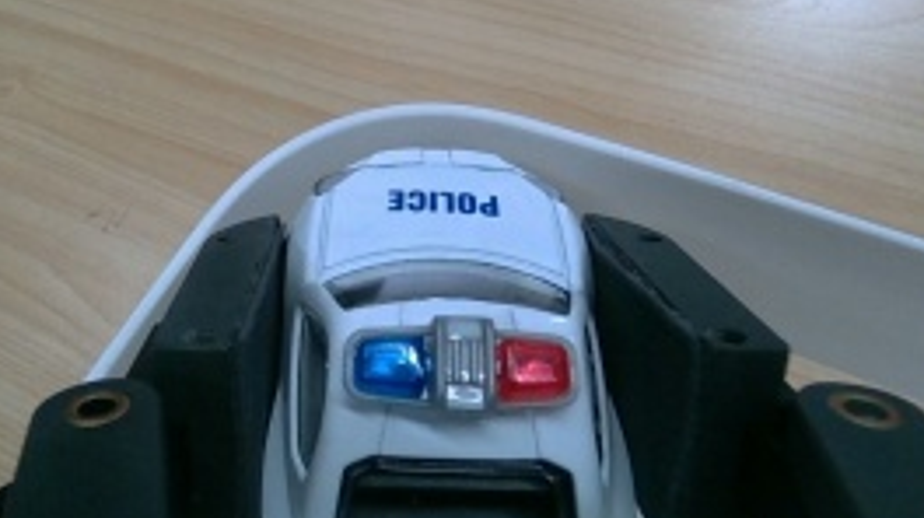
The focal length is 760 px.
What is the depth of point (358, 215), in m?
0.092
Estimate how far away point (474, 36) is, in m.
0.319
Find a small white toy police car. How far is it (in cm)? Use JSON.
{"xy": [453, 502], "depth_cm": 7.5}
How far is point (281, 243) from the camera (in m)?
0.099
